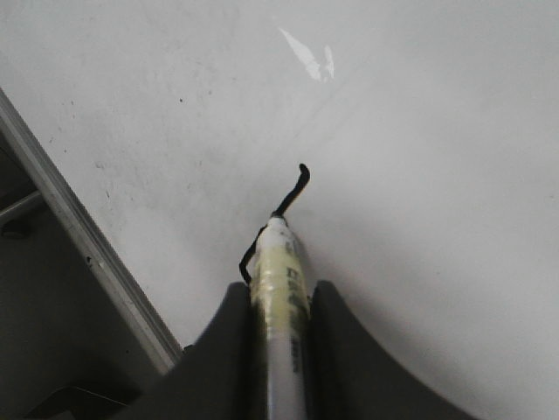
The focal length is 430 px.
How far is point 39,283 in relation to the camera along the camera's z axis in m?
1.248

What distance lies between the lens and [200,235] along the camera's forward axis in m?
0.209

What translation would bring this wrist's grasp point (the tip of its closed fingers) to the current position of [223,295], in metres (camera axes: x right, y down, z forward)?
(-0.029, 0.013, 0.088)

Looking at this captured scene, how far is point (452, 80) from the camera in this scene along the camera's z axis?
0.474 feet

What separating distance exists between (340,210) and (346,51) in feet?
0.200

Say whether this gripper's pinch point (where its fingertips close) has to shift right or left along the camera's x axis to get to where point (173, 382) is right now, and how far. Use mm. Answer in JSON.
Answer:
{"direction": "left", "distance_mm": 19}

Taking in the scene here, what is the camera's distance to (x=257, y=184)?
18.9 cm

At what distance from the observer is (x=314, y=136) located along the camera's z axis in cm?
17.3

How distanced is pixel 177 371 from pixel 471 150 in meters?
0.116

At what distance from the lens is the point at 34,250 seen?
1286 mm

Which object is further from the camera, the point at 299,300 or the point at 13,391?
the point at 13,391

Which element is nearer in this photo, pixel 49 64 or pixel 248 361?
pixel 248 361

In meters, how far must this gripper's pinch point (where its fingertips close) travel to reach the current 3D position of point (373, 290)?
0.059

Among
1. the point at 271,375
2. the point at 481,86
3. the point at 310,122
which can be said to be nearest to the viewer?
the point at 271,375

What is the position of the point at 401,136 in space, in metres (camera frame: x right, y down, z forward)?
(0.043, -0.023, 0.155)

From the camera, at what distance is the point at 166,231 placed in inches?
8.68

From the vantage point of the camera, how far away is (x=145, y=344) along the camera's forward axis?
226 mm

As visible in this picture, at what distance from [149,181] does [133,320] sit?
0.075 meters

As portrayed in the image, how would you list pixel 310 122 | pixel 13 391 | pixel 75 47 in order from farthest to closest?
1. pixel 13 391
2. pixel 75 47
3. pixel 310 122

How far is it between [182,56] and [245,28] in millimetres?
38

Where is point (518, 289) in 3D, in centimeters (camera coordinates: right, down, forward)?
(7.6, 2.8, 13.9)

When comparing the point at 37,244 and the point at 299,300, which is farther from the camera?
the point at 37,244

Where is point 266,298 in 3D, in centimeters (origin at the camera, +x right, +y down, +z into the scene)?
(-0.4, 2.2, 9.6)

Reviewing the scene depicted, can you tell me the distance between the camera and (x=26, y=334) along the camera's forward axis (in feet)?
3.882

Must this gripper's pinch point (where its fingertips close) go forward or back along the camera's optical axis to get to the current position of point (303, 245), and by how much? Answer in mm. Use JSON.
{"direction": "forward", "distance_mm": 63}

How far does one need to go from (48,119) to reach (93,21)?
6.9 centimetres

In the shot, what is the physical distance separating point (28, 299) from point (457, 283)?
136.3 cm
